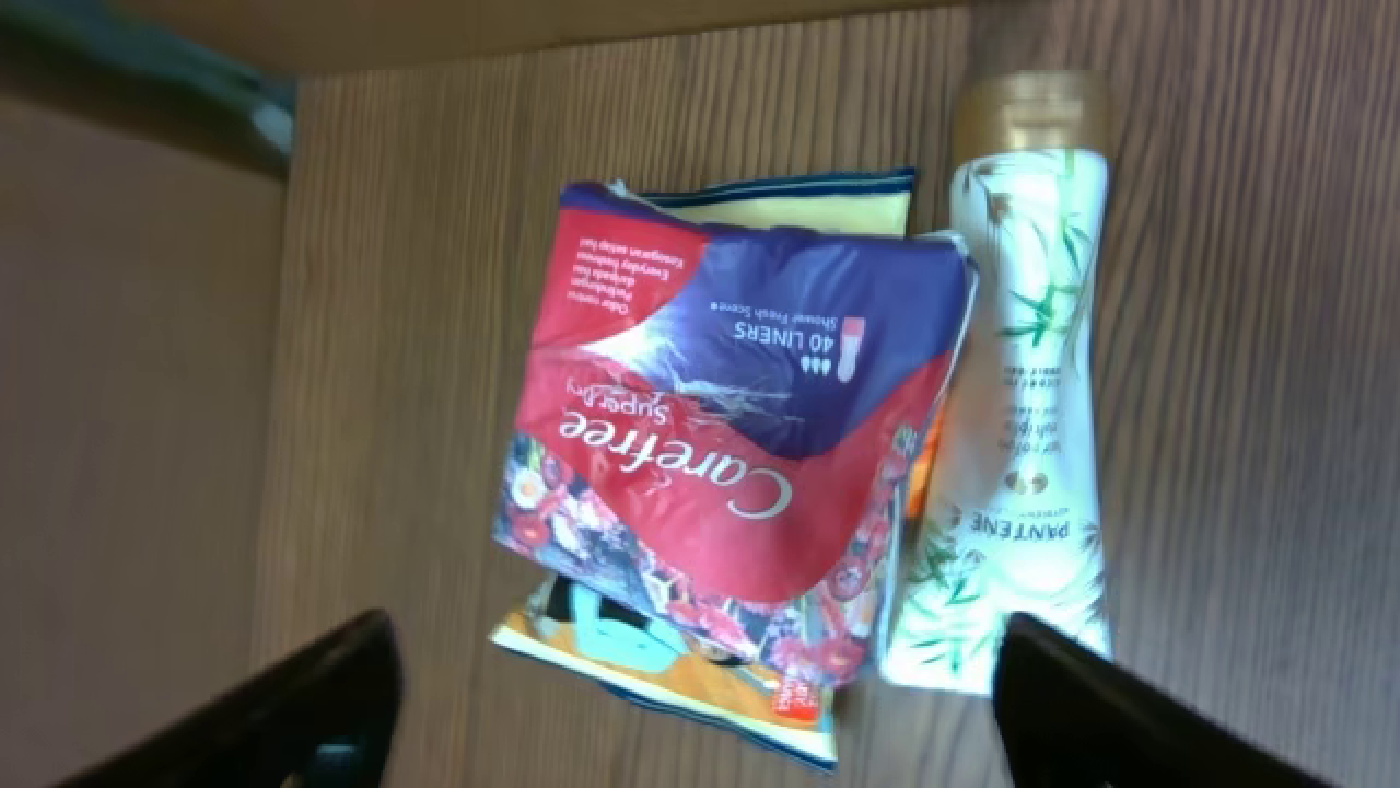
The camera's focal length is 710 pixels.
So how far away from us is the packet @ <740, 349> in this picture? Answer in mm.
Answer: 202 millimeters or so.
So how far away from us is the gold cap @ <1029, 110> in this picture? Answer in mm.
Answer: 220 millimeters or so.
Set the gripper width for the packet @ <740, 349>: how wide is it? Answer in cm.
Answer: roughly 11.7 centimeters
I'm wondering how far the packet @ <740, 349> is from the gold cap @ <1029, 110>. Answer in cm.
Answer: 12.0 centimeters or so.
